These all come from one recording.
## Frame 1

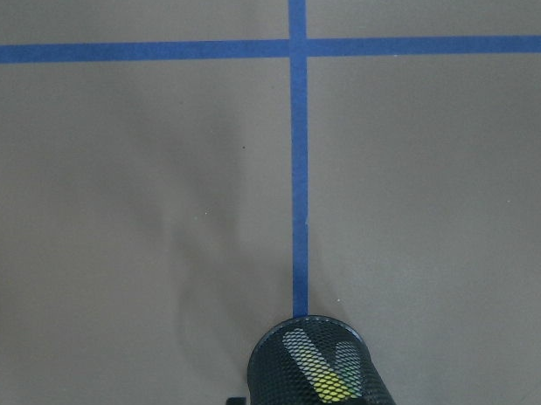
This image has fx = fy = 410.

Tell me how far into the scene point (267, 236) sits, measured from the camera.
Roughly 254 millimetres.
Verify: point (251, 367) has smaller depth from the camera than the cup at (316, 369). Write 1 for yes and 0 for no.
0
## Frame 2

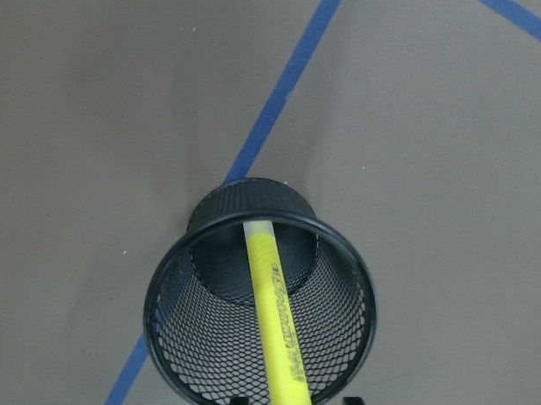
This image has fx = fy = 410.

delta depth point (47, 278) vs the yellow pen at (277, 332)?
About 83 millimetres.
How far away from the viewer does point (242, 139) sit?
Estimated at 236 millimetres.
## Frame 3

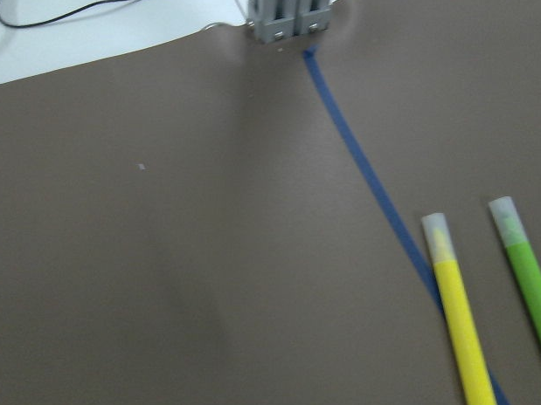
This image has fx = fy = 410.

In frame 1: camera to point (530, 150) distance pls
Point (530, 150) sits about 254 millimetres away.
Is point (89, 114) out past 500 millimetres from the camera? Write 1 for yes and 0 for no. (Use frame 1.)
0
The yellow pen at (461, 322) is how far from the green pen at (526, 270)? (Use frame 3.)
It comes to 64 millimetres.
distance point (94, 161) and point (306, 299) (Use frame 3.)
roughly 186 millimetres
